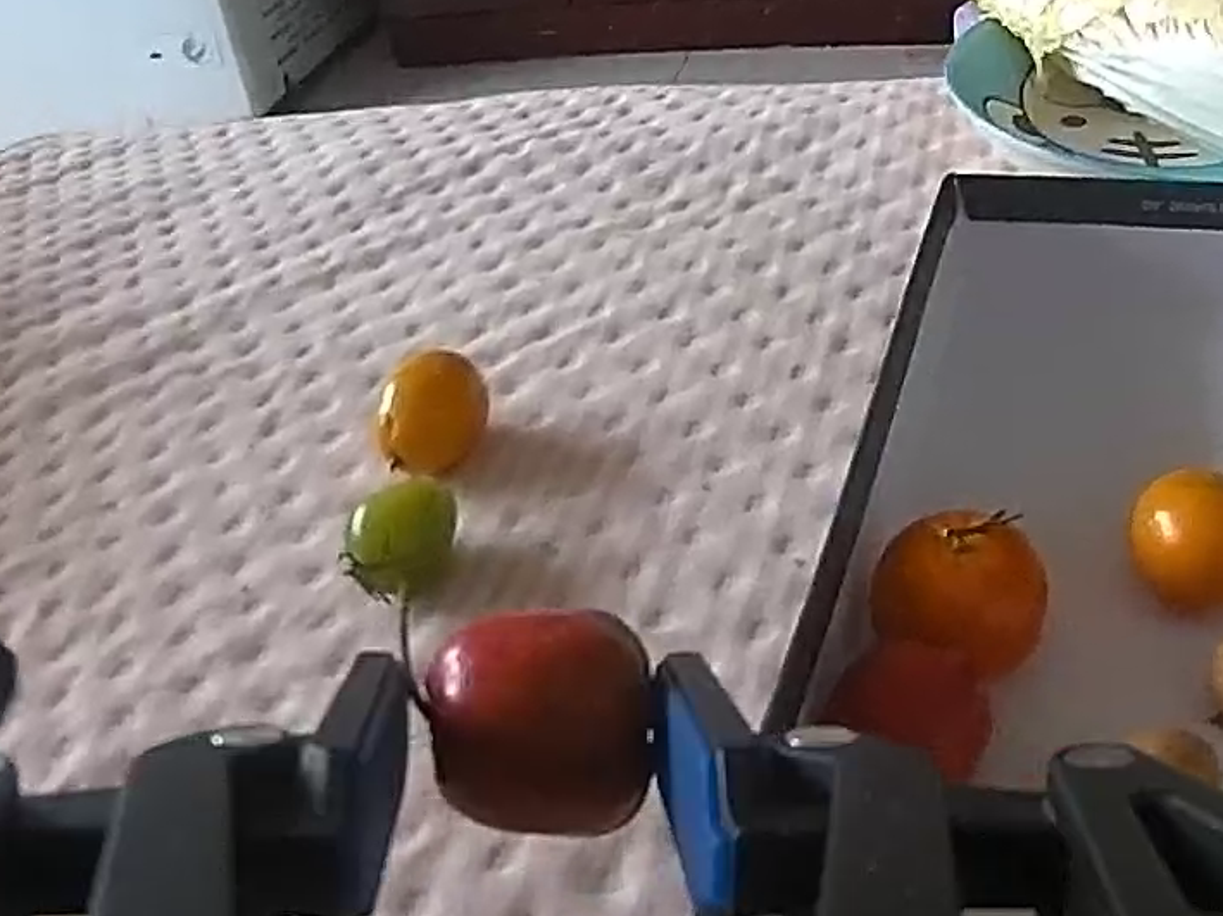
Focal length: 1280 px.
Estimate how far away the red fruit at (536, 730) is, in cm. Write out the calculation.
Real span ≈ 2.4 cm
Endpoints: (536, 613), (536, 834)
Span in the image = 834 − 613 = 221 px
Distance from the camera = focal length × real span ÷ span in the image = 1280 × 2.4 ÷ 221 = 13.9 cm
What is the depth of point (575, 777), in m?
0.13
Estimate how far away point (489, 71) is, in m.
2.01
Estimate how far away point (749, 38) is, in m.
1.83
